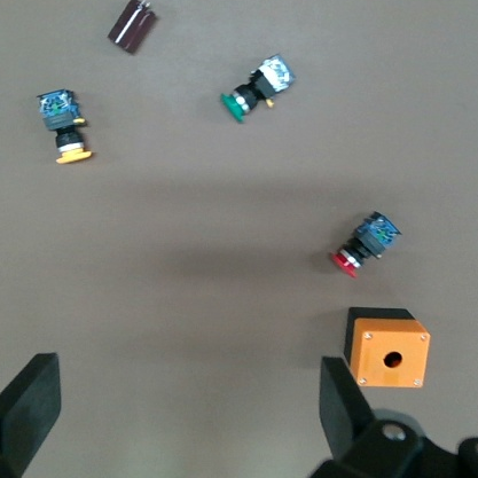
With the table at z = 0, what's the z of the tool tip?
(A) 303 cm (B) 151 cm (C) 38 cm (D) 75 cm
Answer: (C) 38 cm
